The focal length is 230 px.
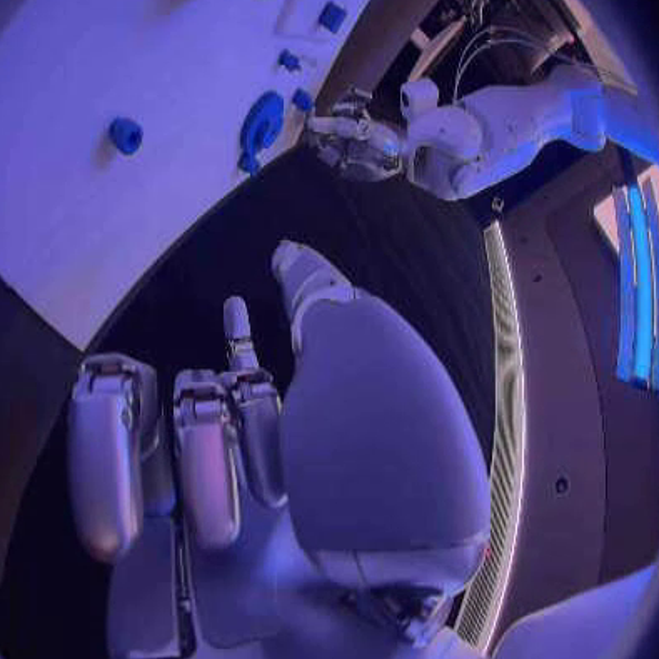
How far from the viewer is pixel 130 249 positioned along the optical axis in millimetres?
139

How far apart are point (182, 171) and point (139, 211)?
47mm

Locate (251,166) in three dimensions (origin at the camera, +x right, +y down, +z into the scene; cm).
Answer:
(-8.6, -15.5, 23.0)

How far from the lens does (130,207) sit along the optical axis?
4.51 inches

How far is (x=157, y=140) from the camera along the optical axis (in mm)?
103

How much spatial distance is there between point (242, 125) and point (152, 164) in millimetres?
107

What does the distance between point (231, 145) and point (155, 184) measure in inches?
3.69

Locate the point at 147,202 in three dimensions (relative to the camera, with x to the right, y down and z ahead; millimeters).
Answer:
(-138, -84, 130)

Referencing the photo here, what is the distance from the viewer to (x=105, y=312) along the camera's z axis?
0.462ft

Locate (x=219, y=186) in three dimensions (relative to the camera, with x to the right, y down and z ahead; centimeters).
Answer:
(-12.2, -13.6, 22.3)

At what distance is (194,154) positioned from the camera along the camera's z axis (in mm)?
149

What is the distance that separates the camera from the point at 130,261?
14.7 cm

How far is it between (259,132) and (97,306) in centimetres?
20.5

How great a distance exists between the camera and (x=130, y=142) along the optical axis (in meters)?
0.07

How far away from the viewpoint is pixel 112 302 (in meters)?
0.14

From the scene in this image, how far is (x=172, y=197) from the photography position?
15.8 centimetres

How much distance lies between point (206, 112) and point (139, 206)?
7.7cm
